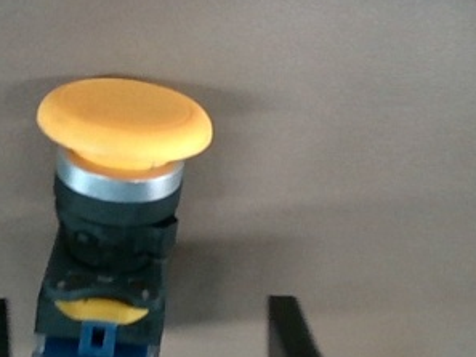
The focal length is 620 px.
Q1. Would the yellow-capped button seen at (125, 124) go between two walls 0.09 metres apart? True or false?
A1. true

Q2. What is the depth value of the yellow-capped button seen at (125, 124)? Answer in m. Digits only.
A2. 0.132

